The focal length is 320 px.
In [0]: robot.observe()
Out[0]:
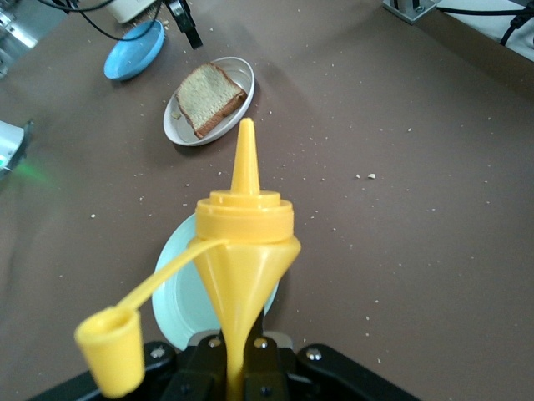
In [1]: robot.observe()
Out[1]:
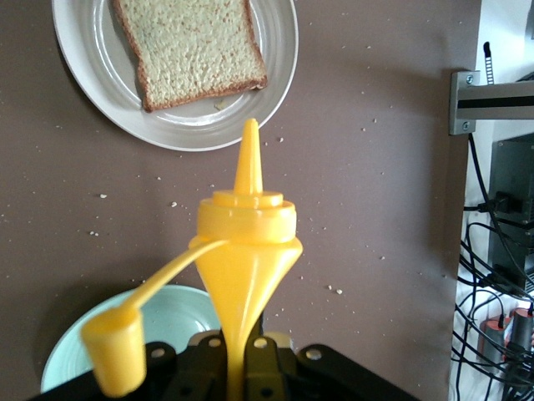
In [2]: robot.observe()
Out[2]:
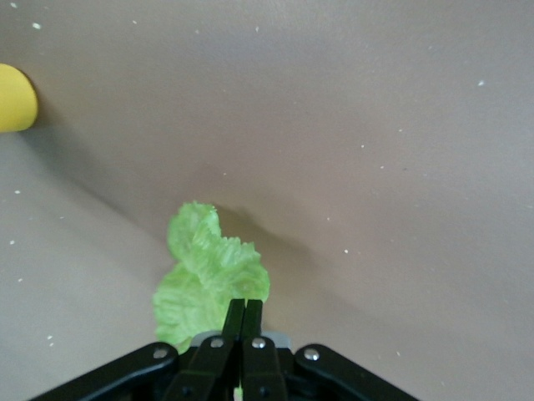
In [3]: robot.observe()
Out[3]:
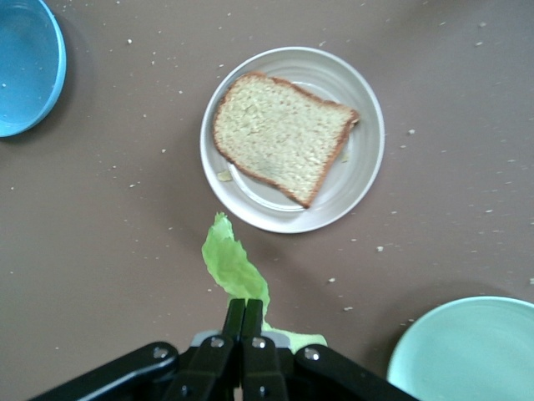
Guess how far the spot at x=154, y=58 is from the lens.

about 40.3 centimeters

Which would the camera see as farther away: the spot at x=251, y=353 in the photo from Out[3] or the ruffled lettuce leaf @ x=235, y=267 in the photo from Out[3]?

the ruffled lettuce leaf @ x=235, y=267 in the photo from Out[3]

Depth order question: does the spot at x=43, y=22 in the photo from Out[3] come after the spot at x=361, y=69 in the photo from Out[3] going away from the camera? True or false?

true

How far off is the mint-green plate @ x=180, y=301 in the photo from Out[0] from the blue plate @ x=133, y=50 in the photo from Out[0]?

about 72.4 centimeters

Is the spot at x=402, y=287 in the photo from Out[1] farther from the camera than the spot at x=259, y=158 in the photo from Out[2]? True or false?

true

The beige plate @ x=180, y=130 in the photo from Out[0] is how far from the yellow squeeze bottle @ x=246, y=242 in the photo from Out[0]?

about 53.8 centimeters

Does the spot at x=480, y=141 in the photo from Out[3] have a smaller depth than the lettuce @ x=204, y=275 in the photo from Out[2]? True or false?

false

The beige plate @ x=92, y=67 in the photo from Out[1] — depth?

about 25.8 centimeters

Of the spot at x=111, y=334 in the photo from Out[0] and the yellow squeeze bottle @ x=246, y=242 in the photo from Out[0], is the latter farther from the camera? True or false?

true

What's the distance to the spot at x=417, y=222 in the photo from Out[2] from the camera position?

about 17.2 centimeters

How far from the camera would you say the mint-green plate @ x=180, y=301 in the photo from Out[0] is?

about 44.5 centimeters

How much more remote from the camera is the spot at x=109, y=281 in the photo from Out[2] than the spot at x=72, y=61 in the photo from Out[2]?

about 5.6 centimeters

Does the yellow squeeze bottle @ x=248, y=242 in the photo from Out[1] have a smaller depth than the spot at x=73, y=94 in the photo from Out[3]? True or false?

true

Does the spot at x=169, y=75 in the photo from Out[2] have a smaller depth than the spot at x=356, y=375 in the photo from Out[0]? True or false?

false

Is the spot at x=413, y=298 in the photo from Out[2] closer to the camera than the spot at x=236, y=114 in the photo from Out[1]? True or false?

true

